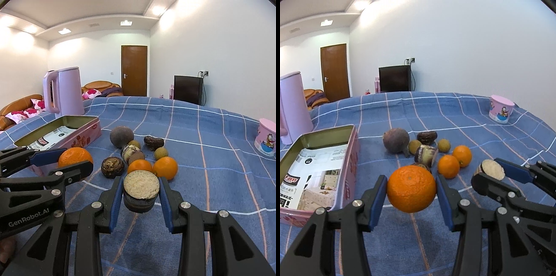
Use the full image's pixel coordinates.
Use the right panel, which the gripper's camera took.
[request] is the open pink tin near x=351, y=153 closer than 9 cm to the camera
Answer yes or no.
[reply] No
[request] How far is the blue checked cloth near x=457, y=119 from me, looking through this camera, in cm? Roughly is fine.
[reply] That's 40 cm.
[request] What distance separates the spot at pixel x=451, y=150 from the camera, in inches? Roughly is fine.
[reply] I'd say 10 in.
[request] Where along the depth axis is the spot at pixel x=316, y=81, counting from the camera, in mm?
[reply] The depth is 2716 mm.
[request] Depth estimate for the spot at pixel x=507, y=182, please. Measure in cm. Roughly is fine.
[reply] Its depth is about 17 cm.
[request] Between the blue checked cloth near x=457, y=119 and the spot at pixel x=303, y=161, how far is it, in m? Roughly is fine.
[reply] 0.44 m or so.
